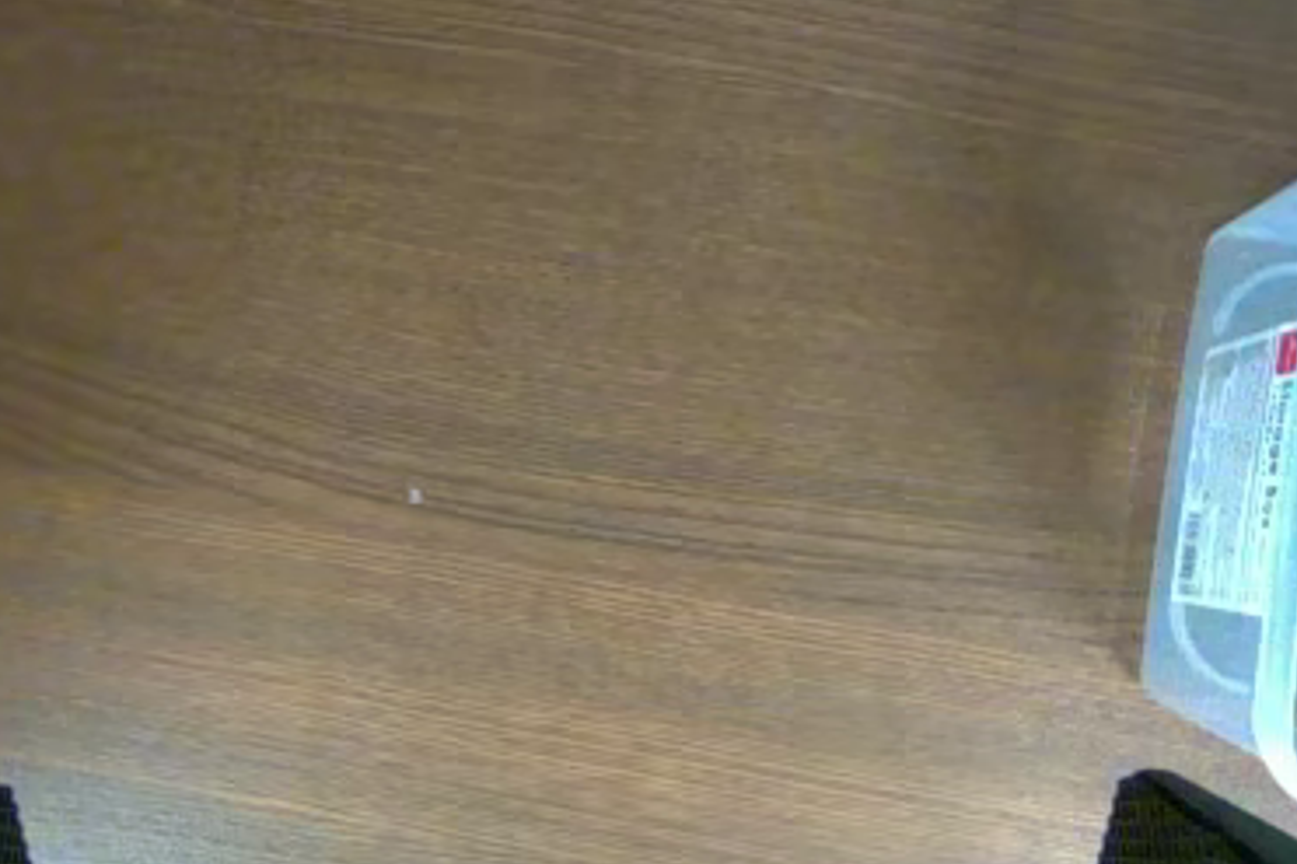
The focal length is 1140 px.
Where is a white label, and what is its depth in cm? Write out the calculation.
Pixel: (1249, 376)
Opposite edges: (1218, 606), (1255, 336)
Size in pixels = √((1255 − 1218)² + (606 − 336)²) = 273 px
Actual size ≈ 7.8 cm
Distance = focal length × actual size ÷ size in pixels = 1140 × 7.8 ÷ 273 = 32.6 cm
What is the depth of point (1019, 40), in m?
0.397
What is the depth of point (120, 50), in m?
0.415
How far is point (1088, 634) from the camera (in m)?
0.382
